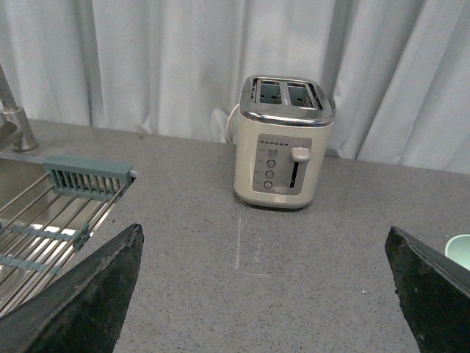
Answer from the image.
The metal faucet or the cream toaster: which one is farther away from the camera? Given the metal faucet and the cream toaster, the farther one from the lens is the metal faucet.
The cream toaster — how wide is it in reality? Edge to edge, the cream toaster spans 0.142 m.
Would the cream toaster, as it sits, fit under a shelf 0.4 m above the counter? yes
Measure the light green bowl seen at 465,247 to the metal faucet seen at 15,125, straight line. The light green bowl seen at 465,247 and the metal faucet seen at 15,125 are 0.870 m apart.
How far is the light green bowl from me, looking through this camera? The z-distance from the camera to the light green bowl is 0.423 m.
